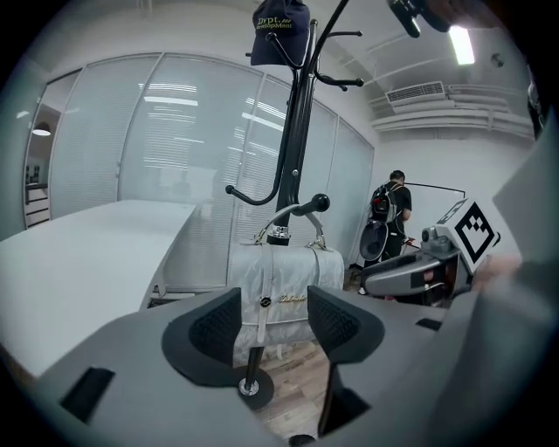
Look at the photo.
Q1. How far off is the handbag seen at (284, 300) from whoever took this picture (cm)?
A1. 17.0

Q2. Measured from the camera, is pixel (213, 237) farther than pixel (355, 269)?
A2. no

Q3. how much further back is pixel (280, 208) compared to pixel (241, 244)
Report lengths in cm.
A3. 7.4

Q4. Checking: how far is pixel (226, 179) from my camera right now (cm)?
A4. 107.9

